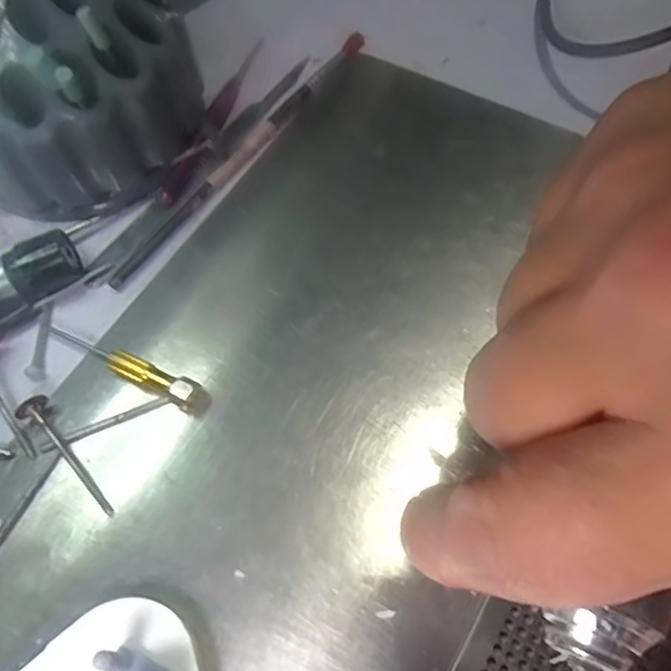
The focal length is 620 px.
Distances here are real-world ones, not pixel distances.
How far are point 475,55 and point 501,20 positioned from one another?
2.6 cm

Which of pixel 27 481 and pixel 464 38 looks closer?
pixel 27 481

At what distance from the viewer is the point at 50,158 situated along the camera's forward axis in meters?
0.216

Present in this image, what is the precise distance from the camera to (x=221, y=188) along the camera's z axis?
0.246 meters

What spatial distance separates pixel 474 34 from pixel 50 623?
28.3 centimetres

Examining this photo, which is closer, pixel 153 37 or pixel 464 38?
pixel 153 37

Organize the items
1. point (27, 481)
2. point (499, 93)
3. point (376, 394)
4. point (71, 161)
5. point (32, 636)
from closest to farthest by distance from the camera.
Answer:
1. point (32, 636)
2. point (27, 481)
3. point (71, 161)
4. point (499, 93)
5. point (376, 394)

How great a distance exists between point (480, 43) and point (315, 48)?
0.075 metres

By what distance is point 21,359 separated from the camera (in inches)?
8.65

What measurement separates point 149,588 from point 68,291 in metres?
0.112

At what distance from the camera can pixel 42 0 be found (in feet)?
0.646

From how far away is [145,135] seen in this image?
0.228 m

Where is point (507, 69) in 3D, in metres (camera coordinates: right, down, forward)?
(0.075, -0.116, 0.271)

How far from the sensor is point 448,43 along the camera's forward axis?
28.3 centimetres

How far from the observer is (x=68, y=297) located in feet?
0.747

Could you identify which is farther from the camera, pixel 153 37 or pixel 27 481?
pixel 153 37

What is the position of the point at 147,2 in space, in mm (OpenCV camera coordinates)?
(-67, -118, 220)

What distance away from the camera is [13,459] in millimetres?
199

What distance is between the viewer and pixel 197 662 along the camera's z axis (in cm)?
16.1

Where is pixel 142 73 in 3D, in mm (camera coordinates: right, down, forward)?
(-67, -91, 216)

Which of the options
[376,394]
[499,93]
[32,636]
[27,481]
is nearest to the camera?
[32,636]
